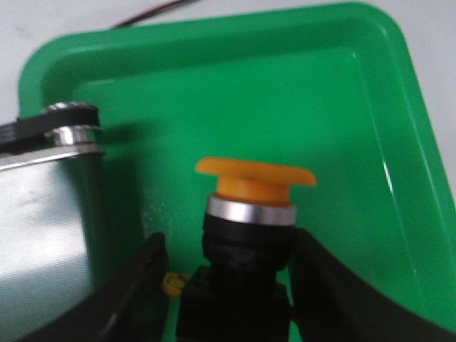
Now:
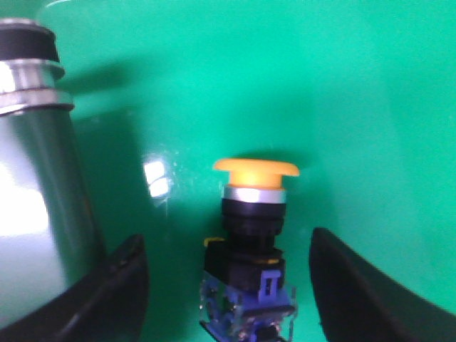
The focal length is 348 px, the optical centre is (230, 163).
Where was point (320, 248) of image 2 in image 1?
on the gripper
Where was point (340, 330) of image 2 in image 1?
on the gripper
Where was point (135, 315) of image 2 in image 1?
on the gripper
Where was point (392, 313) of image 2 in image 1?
on the gripper
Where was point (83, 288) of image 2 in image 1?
on the gripper
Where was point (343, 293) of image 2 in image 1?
on the gripper
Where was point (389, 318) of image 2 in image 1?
on the gripper
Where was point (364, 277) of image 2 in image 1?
on the gripper
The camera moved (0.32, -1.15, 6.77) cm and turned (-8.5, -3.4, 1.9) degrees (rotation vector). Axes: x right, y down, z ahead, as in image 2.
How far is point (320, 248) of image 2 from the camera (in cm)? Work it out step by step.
Same point in image 1: it moves with the camera, so can't triangulate
Depth by eye ≈ 10.5 cm
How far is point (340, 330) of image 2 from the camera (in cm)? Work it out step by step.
Same point in image 1: it moves with the camera, so can't triangulate
Depth by eye ≈ 9.3 cm
